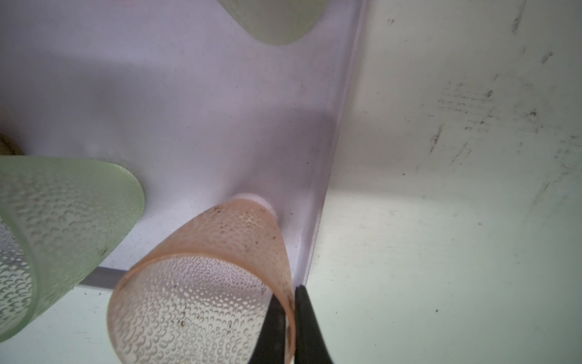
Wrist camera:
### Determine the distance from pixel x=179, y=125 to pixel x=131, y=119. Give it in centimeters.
About 3.2 cm apart.

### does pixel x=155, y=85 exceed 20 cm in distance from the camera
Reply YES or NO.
NO

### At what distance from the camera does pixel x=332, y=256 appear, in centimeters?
Pixel x=332, y=256 sits about 16.5 cm away.

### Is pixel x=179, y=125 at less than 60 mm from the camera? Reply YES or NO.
NO

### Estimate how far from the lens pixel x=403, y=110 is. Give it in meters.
Pixel x=403, y=110 sits about 0.142 m away.

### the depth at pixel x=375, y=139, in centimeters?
Around 14.6 cm.

